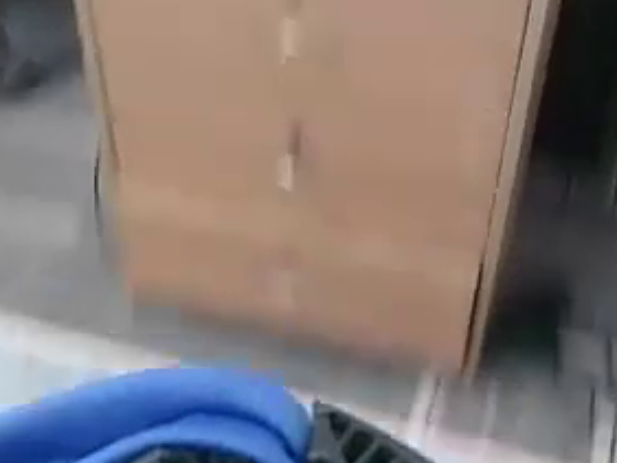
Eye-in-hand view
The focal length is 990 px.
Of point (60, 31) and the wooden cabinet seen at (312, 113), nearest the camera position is the wooden cabinet seen at (312, 113).
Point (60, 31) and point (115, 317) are 0.65m apart.
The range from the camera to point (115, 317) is 1.45m.
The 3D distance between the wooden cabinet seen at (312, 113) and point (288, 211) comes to 0.18m.
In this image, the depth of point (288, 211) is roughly 1.36m.
